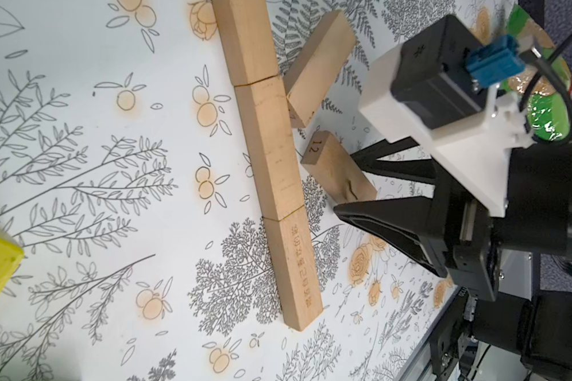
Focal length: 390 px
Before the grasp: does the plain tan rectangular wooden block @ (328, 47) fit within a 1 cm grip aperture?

No

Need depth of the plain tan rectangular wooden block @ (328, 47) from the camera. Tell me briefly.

Roughly 24.3 cm from the viewpoint.

